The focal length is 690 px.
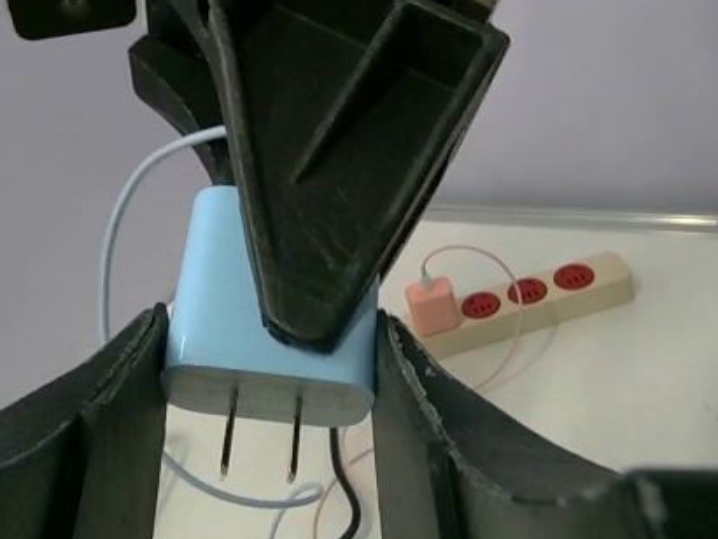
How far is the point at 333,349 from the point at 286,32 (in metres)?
0.077

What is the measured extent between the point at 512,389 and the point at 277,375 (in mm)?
516

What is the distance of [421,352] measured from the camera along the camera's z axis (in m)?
0.118

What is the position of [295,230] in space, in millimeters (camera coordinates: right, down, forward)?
(-13, -8, 136)

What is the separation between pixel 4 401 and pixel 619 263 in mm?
636

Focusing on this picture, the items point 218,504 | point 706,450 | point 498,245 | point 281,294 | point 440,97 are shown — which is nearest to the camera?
point 281,294

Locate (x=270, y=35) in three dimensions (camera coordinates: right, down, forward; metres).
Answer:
(-0.021, -0.054, 0.157)

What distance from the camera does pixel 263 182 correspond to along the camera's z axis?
0.140 metres

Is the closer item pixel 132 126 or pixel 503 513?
pixel 503 513

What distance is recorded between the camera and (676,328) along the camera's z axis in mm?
620

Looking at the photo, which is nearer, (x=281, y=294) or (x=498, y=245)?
(x=281, y=294)

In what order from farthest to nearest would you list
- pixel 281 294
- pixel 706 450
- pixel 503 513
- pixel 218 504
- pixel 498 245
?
pixel 498 245 > pixel 218 504 > pixel 706 450 > pixel 281 294 > pixel 503 513

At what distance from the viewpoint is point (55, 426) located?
81 millimetres

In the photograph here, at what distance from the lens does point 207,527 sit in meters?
0.580

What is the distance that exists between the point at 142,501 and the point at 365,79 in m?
0.095

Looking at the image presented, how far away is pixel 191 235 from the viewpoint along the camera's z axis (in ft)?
0.475

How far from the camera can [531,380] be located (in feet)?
2.019

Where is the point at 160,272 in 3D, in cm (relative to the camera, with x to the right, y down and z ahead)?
(-25.7, 0.3, 86.9)

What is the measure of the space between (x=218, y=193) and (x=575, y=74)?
67.4 centimetres

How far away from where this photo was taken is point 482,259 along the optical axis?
2.541 ft

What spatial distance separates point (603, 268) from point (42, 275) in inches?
22.71

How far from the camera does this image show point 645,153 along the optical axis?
76.2 cm
